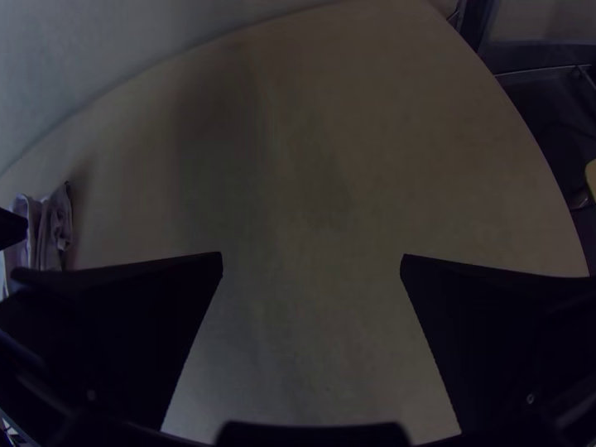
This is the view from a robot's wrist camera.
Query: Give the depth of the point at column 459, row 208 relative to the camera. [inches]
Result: 9.0 inches
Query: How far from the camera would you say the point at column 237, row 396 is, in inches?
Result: 8.7 inches
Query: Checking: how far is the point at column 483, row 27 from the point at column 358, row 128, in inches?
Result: 18.0 inches
